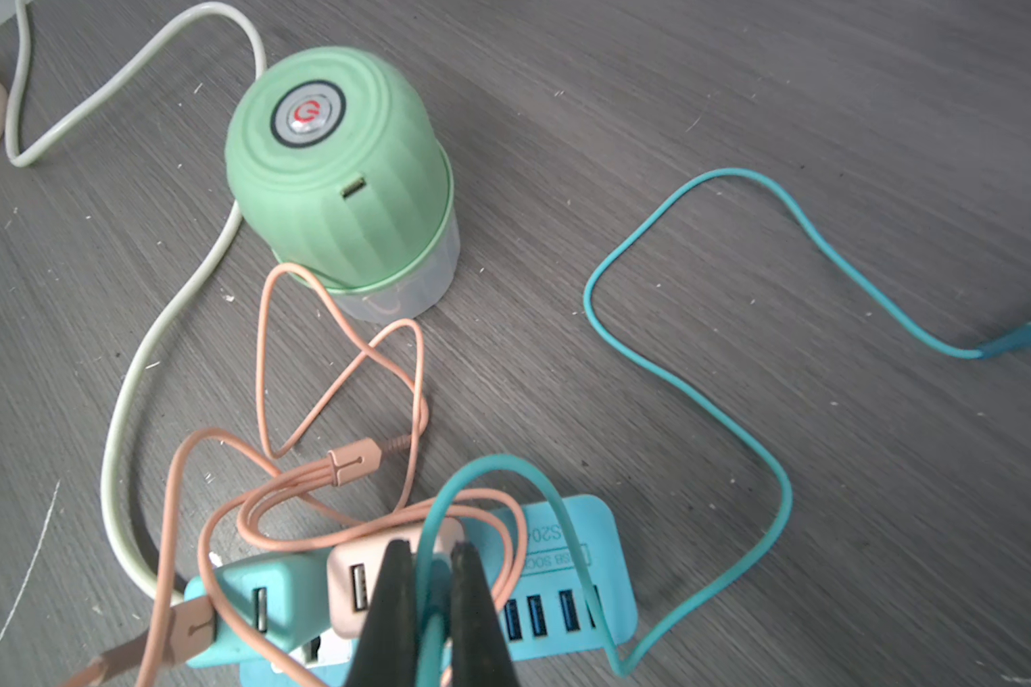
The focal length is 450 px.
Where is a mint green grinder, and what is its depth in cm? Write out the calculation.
Pixel: (334, 155)
Opposite edges: (256, 231), (439, 145)
Span in the image = √((439 − 256)² + (231 − 145)²) = 202 px
Actual span ≈ 7.6 cm
Distance from the camera = focal length × actual span / span in the image = 450 × 7.6 / 202 = 16.9 cm
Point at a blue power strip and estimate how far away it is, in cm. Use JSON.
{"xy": [546, 613], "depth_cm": 16.9}
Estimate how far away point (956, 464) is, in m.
0.190
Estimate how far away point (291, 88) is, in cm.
16.9
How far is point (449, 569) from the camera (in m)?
0.090
